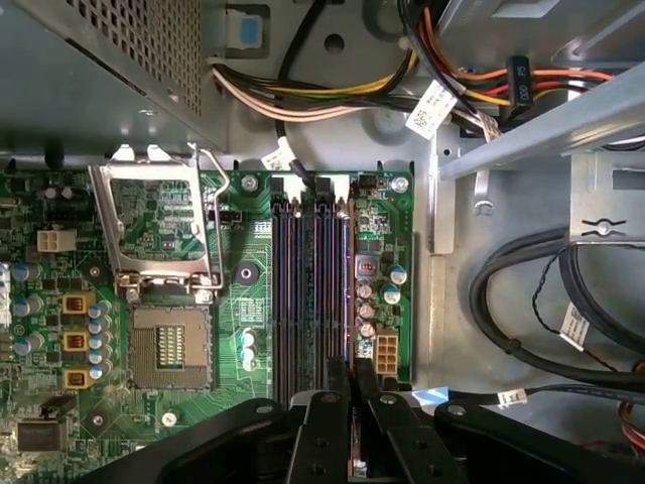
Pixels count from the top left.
Given the surface at (621,305) and the surface at (539,90), the farther one from the lens is the surface at (621,305).
Seen from the camera, the surface at (346,418) lies at a depth of 10.2 centimeters.
The distance from the camera to the surface at (81,418) is 19.8 centimeters.
Judging by eye, the surface at (195,162) is 16.4 centimeters from the camera.
From where the picture was taken, the surface at (279,351) is about 19.1 centimeters away.
The estimated depth of the surface at (299,43) from the camera is 19.7 centimeters.
